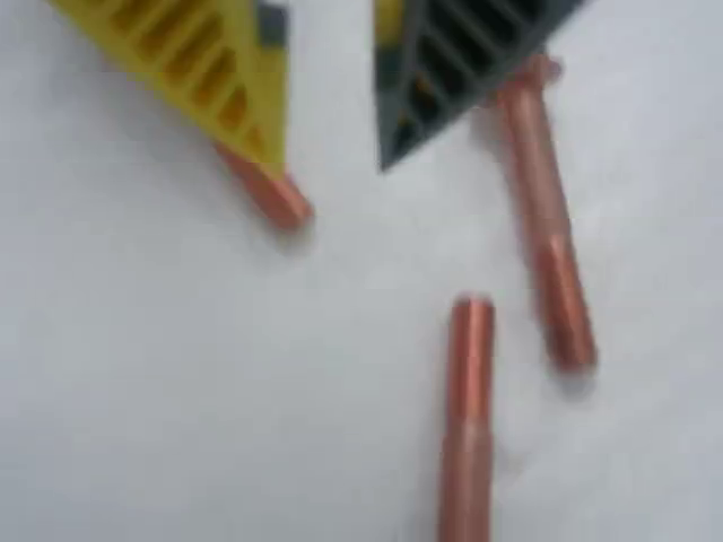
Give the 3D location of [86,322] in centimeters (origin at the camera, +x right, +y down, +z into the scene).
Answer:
(-12.2, 2.7, 24.0)

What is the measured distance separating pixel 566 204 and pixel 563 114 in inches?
1.40

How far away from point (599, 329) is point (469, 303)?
61 millimetres

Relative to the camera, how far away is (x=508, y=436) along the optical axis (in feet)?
0.76

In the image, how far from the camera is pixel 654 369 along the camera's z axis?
0.21 meters

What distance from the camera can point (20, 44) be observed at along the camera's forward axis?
0.707 ft

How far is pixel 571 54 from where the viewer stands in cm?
19.4

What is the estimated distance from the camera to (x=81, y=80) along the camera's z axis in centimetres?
21.8

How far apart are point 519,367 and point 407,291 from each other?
0.06m

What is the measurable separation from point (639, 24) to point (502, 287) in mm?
110

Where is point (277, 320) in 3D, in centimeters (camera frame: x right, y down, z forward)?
(-3.2, 2.5, 23.0)

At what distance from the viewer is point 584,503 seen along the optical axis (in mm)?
230

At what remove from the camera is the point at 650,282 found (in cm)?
20.8

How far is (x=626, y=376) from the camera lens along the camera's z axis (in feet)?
0.71
